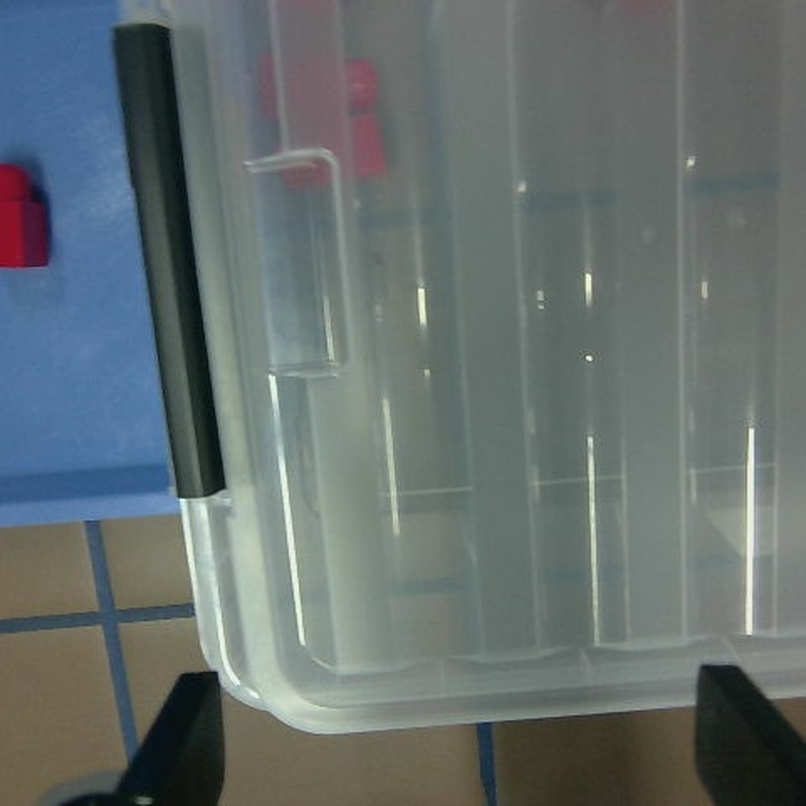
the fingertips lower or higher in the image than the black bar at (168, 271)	lower
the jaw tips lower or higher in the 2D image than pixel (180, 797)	higher
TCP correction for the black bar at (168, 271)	left by 9.6 centimeters, up by 9.2 centimeters
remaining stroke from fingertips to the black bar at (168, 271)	13.6 centimeters
